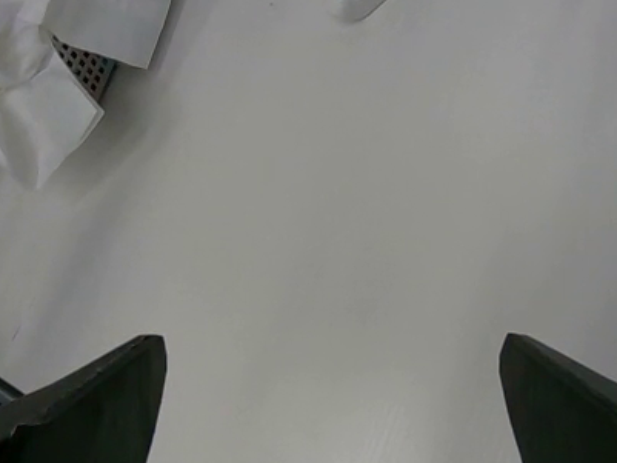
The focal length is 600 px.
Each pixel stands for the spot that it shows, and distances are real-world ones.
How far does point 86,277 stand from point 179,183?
0.13m

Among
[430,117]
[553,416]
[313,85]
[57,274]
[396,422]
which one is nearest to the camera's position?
[553,416]

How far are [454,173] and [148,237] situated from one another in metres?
0.28

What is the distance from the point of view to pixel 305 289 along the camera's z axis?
0.46m

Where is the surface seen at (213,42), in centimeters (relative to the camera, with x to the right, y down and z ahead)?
(-9.4, -18.8, 61.5)

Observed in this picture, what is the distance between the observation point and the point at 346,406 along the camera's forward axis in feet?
1.34

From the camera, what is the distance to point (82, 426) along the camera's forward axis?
102 mm

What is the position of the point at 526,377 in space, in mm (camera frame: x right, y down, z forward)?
(47, 32, 126)

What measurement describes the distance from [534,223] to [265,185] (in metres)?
0.22

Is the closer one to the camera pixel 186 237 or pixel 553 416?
pixel 553 416

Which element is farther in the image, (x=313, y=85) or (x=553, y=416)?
(x=313, y=85)

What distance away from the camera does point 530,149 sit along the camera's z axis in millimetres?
414

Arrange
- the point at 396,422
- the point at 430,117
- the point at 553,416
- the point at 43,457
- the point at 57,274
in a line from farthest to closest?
the point at 57,274 → the point at 430,117 → the point at 396,422 → the point at 553,416 → the point at 43,457

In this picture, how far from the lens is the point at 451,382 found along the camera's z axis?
380 mm

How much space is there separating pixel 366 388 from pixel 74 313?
11.97 inches

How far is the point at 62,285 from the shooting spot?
587mm

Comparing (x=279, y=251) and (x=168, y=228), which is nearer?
(x=279, y=251)

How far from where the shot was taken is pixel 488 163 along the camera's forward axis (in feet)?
1.39

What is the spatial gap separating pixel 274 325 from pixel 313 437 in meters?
0.09

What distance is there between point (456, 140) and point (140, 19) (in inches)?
13.62

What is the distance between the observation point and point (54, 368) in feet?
1.81

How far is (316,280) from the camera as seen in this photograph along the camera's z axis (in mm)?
456

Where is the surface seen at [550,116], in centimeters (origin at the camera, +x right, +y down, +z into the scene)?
(16.9, -8.1, 41.7)
